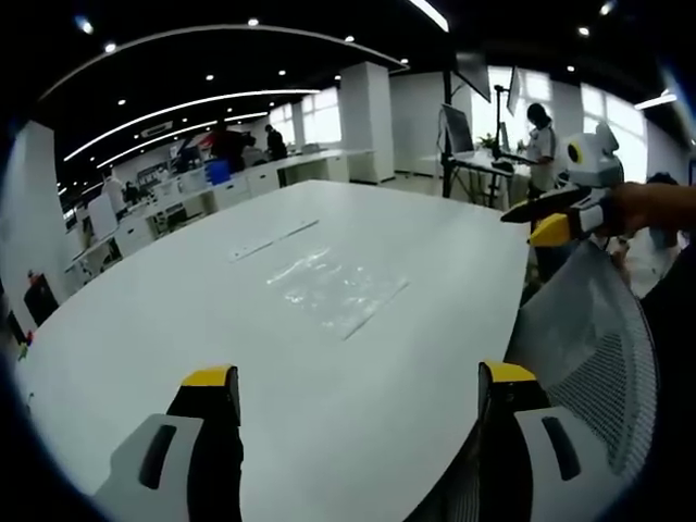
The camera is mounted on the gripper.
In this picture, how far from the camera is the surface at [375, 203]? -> 826 mm.
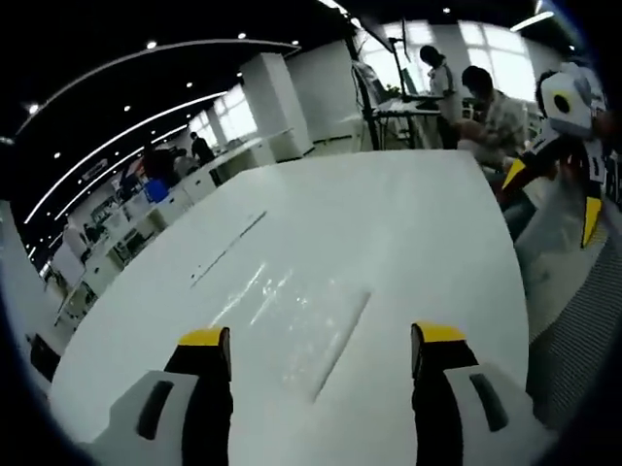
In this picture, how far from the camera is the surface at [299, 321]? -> 256 mm.
